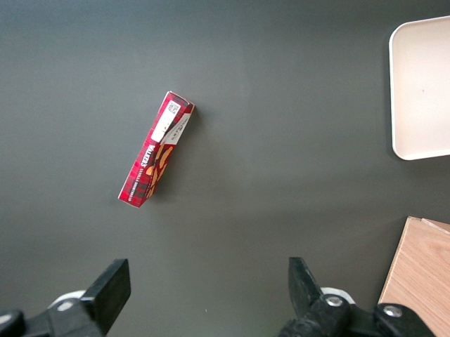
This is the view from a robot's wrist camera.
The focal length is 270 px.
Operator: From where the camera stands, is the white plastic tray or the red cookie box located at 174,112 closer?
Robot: red cookie box
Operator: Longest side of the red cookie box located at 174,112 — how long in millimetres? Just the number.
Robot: 212
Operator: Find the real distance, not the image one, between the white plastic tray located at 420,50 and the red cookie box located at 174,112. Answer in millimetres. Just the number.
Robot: 490
